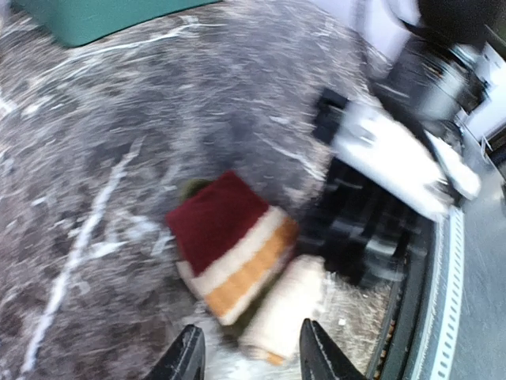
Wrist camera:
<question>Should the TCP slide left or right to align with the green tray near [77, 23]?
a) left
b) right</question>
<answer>a)</answer>
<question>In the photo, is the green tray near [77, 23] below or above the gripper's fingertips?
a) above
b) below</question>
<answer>a)</answer>
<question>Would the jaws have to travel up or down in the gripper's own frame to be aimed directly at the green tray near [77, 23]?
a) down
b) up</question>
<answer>b)</answer>
